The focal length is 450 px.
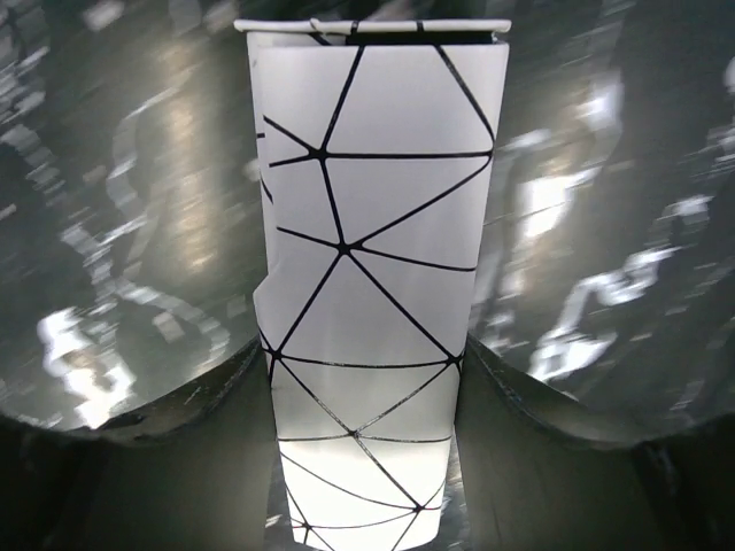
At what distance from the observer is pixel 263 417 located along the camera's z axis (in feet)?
0.358

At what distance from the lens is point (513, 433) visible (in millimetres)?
79

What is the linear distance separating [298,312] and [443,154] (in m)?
0.050

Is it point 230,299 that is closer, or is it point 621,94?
point 621,94

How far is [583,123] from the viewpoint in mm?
119

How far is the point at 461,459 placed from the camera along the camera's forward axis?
122mm

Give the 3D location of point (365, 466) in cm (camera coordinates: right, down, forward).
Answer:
(-0.2, 5.5, 13.3)

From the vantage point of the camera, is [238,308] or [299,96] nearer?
[299,96]

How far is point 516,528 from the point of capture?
0.257 feet

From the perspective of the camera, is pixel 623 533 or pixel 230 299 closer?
pixel 623 533

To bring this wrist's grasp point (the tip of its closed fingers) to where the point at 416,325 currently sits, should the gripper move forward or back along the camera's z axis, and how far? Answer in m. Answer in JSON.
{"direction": "back", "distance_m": 0.038}

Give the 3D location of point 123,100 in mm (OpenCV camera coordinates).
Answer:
(-62, -45, 112)

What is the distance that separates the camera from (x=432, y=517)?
146 millimetres

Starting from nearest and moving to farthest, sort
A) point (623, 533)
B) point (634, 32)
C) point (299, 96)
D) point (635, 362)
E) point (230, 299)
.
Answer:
1. point (623, 533)
2. point (299, 96)
3. point (634, 32)
4. point (230, 299)
5. point (635, 362)

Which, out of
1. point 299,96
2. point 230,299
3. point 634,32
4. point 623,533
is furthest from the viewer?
point 230,299

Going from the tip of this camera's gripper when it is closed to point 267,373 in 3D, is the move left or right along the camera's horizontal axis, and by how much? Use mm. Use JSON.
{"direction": "left", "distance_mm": 25}

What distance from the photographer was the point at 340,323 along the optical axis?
0.110 m

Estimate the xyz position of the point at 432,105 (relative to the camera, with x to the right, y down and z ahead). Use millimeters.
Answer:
(12, -34, 87)

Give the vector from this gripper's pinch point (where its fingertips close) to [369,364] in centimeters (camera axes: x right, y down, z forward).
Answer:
(0.1, 0.2, -3.4)

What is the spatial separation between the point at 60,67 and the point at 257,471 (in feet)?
0.352

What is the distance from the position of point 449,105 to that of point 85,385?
155mm

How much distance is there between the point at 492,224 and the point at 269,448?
88 millimetres

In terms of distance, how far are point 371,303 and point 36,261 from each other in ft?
0.343

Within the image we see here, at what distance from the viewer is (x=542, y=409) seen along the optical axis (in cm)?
8.3

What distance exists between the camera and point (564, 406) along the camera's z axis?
0.085 meters

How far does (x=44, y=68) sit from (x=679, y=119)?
0.162 m

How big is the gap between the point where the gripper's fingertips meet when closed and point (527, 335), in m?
0.056
